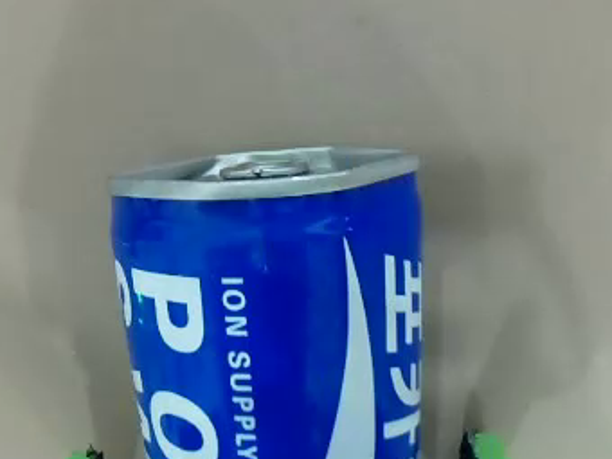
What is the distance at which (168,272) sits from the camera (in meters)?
0.094

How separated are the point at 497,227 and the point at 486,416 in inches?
1.84

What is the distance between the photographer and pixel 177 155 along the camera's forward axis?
0.141 meters

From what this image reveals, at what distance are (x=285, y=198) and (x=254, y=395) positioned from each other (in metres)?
0.030

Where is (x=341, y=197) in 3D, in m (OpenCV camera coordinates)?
(0.005, -0.005, 0.093)

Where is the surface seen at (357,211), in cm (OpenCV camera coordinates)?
(0.7, -0.3, 9.4)

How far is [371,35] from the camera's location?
13.5 cm

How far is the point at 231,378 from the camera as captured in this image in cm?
9.5

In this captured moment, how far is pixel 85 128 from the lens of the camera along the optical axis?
0.140 meters

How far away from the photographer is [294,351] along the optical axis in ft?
0.308

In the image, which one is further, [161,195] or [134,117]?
[134,117]

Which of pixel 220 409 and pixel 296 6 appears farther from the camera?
pixel 296 6

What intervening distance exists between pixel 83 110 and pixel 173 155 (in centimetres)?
2.3

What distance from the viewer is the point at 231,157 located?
13.6 cm

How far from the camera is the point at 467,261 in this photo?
14.4 centimetres

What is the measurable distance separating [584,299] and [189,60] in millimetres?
105

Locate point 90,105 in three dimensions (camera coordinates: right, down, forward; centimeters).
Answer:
(-4.8, -2.8, 13.9)

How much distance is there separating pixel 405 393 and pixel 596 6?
9.5 centimetres

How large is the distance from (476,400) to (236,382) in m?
0.078

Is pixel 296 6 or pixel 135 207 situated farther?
pixel 296 6

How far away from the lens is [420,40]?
0.441 feet
